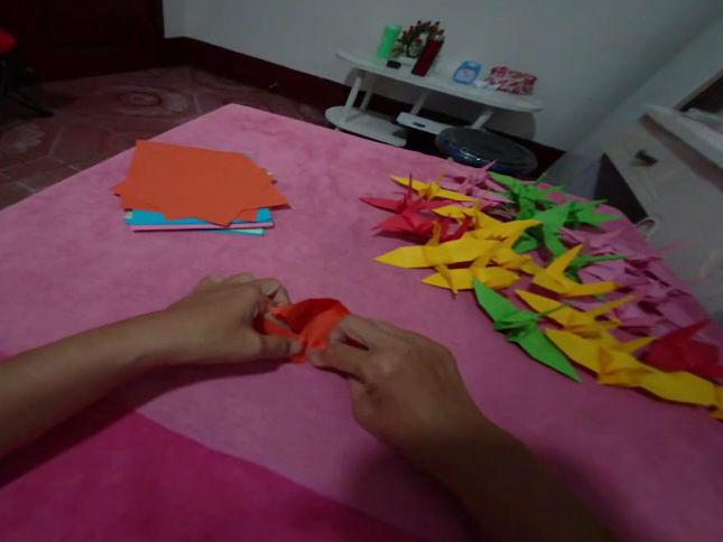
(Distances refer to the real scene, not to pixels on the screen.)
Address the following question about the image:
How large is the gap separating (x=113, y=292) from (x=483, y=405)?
12.91 inches

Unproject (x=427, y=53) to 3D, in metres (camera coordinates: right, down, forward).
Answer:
(0.299, -1.270, 1.384)

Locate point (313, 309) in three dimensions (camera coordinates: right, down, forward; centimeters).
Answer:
(-4.2, 4.2, 29.9)

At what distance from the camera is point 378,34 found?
1548 mm

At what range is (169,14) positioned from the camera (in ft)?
5.26

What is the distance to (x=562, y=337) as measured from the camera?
1.290 feet

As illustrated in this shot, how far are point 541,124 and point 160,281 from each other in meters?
2.18

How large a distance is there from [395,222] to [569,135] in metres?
1.89

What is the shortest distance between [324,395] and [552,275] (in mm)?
324

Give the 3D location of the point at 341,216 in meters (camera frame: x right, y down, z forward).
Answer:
(-0.027, -0.094, 0.445)

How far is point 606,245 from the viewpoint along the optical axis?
54.1 cm

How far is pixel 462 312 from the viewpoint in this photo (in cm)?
39.9

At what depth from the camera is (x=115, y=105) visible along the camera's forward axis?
4.755 feet

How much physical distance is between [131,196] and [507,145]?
4.062 feet

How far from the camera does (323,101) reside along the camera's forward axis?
218.3 centimetres

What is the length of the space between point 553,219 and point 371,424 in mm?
436

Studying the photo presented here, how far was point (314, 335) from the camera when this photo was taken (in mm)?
309

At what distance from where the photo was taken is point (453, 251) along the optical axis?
1.374 feet
